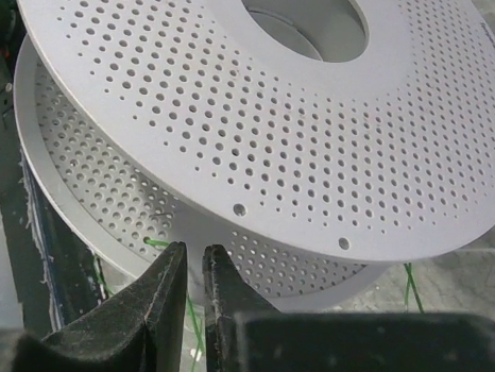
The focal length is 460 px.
Input: Must the white perforated plastic spool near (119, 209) travel right to line up horizontally with the gripper, which stays where it is? Return a boolean.
Output: True
Input: In the picture, would the white perforated plastic spool be moved right or left to get to the white perforated disc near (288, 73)?
Output: Right
Input: Tell me if the white perforated disc is up or down from the white perforated plastic spool in this photo.
Output: Up
